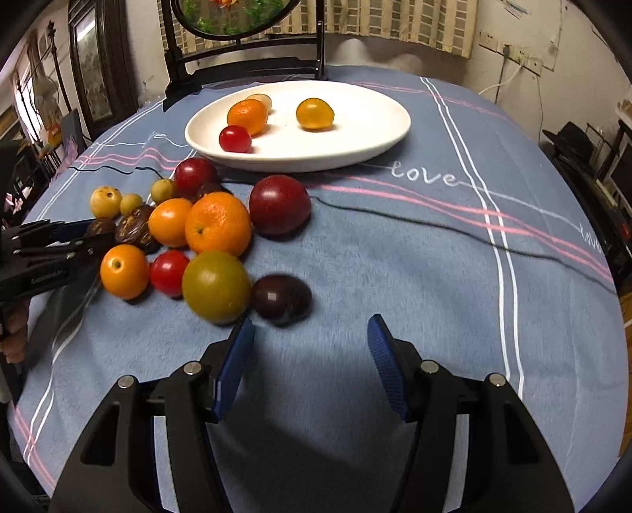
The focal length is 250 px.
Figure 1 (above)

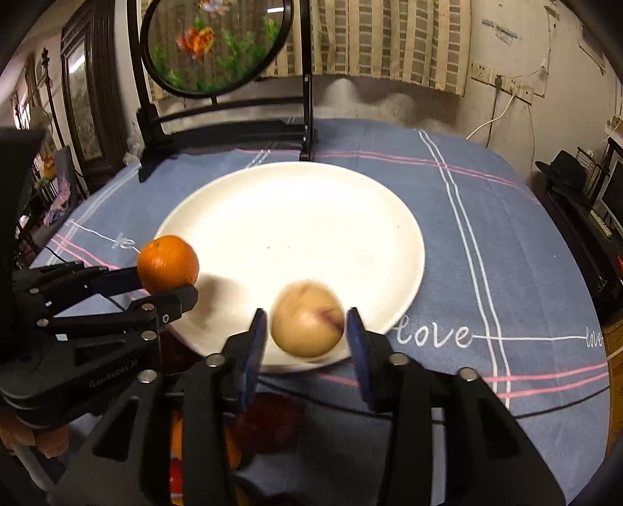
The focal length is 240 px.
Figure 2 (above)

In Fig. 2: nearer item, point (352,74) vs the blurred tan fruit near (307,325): blurred tan fruit near (307,325)
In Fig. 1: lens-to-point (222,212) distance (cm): 13.3
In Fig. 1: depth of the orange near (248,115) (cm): 22.1
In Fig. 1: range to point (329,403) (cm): 10.1
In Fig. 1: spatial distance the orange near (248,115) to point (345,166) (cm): 12.2
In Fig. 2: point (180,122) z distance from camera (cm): 102.3
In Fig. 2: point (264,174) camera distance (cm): 28.9
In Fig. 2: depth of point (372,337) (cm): 9.4
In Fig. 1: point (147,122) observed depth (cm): 34.9
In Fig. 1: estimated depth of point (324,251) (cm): 15.4
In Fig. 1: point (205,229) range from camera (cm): 13.2
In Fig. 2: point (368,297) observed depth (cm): 18.4
